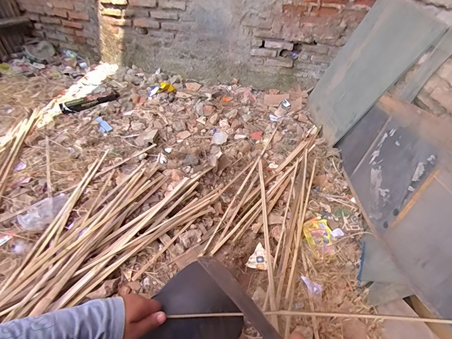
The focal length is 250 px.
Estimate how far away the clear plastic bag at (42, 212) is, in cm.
98.6
